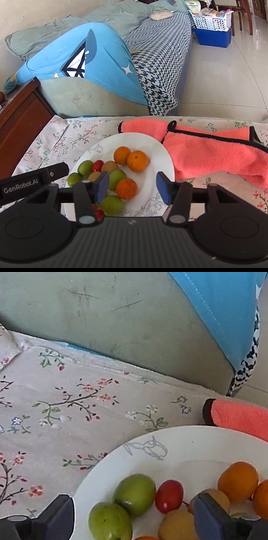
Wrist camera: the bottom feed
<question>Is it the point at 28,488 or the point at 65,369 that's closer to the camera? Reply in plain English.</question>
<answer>Comparing the point at 28,488 and the point at 65,369, the smaller distance from the camera belongs to the point at 28,488.</answer>
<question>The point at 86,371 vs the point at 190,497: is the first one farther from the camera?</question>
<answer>yes</answer>
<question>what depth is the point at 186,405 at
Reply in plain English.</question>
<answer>From the lens, the point at 186,405 is about 35.4 centimetres away.</answer>
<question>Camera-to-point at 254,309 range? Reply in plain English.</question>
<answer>The point at 254,309 appears at a camera distance of 32.3 centimetres.</answer>
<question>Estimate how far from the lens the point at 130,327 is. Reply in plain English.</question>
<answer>Looking through the camera, the point at 130,327 is about 36.8 centimetres away.</answer>
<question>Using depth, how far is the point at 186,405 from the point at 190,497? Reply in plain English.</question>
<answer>The vector from the point at 186,405 to the point at 190,497 has a length of 11.0 centimetres.</answer>
